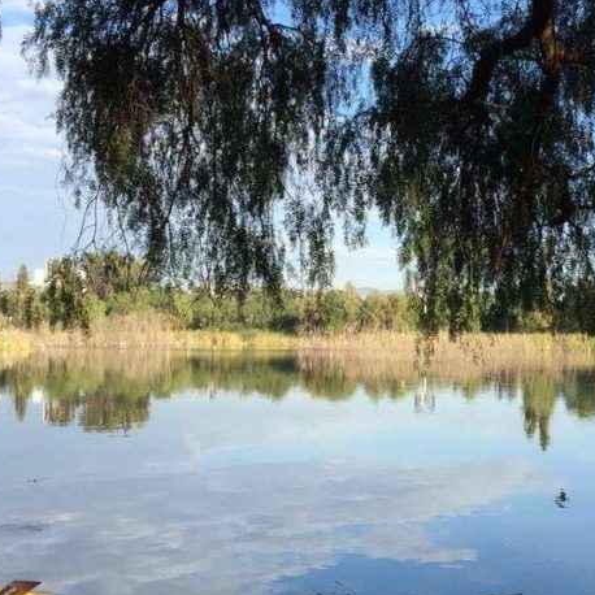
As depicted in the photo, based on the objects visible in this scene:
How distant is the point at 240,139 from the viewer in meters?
2.80

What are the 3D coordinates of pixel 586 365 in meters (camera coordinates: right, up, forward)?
(7.66, -1.81, 26.75)

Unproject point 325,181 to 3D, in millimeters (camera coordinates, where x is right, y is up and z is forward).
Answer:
(84, 349, 3035)

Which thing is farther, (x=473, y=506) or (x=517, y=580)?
(x=473, y=506)

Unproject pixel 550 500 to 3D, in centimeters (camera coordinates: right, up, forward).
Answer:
(214, -172, 857)

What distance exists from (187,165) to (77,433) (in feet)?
35.2

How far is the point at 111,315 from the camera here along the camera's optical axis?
3.30 meters

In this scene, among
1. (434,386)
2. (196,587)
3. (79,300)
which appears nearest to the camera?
(79,300)

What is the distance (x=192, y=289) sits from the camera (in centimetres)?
280

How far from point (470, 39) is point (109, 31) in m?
1.11

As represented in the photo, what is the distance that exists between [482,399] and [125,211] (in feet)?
50.5

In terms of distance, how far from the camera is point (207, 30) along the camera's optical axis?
113 inches

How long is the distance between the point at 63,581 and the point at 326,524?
2.25 meters

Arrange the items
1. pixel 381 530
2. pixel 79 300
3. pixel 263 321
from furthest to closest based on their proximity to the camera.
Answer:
pixel 381 530, pixel 263 321, pixel 79 300

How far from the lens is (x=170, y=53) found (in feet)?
9.14

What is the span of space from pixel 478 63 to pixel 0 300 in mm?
3517

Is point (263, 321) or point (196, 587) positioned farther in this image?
point (196, 587)

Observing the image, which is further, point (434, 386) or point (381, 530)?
point (434, 386)

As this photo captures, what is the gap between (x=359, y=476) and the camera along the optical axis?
32.3 feet

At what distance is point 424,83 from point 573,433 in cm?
1060

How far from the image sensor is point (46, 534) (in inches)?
290

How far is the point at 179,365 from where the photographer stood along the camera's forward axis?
2743cm

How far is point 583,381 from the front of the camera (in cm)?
2156
